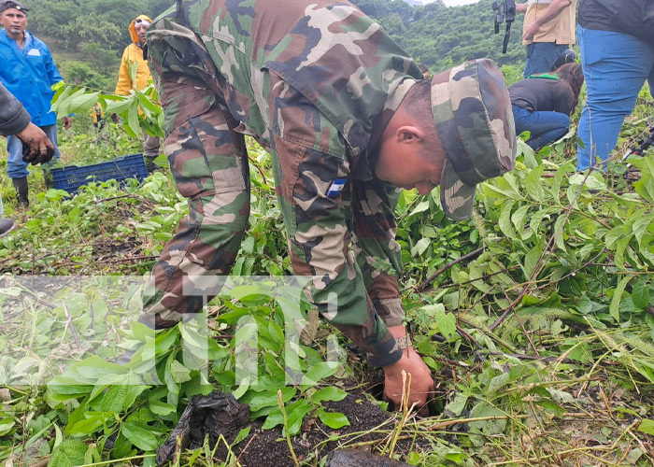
Q1. How long is the blue plastic crate physically? No need to be exact. Tell me briefly.
A1. close to 0.7 metres

Q2. Depth to the blue plastic crate, please. No need to be exact. Tell me briefly.
A2. Maybe 4.4 metres.

